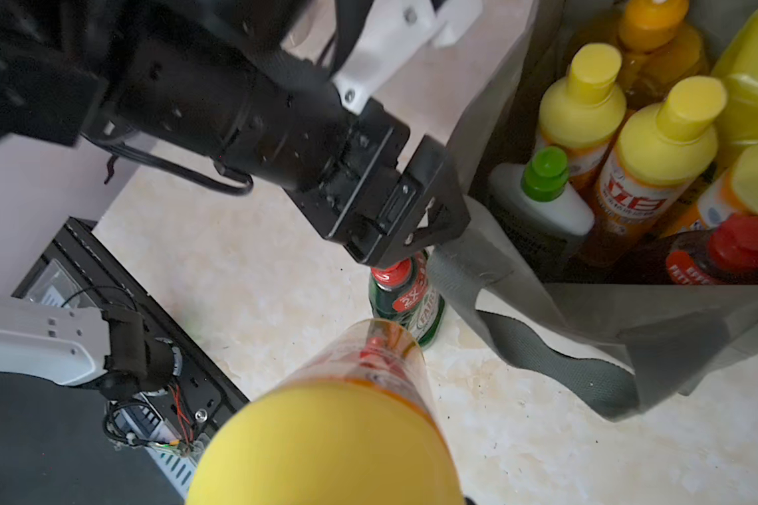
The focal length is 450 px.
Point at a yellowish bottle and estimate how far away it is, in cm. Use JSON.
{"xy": [584, 101], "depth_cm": 30.2}
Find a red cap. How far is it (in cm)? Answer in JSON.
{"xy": [747, 237], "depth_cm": 26.1}
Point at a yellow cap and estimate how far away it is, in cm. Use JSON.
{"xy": [694, 101], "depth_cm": 25.9}
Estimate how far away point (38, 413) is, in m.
0.64
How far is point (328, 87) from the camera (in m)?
0.22
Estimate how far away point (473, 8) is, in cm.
23.0
